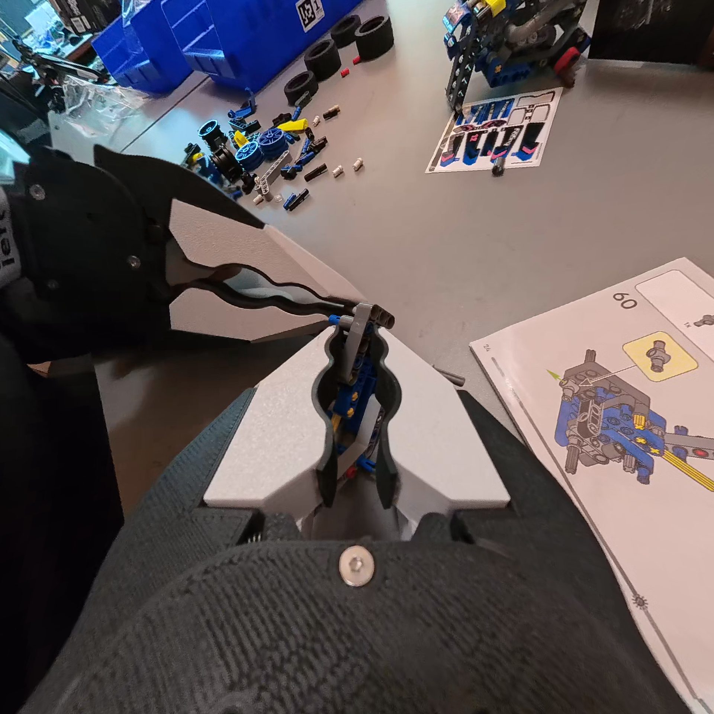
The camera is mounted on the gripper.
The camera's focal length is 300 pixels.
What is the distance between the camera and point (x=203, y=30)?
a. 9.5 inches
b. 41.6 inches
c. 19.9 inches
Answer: c
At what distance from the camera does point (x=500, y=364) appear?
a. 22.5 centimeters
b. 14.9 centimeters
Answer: b
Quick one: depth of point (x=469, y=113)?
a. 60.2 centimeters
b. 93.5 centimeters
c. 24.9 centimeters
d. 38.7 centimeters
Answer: c
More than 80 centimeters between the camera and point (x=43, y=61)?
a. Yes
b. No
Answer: a
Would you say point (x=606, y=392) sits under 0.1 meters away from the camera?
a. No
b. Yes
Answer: a
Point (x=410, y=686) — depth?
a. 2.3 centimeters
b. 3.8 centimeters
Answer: b
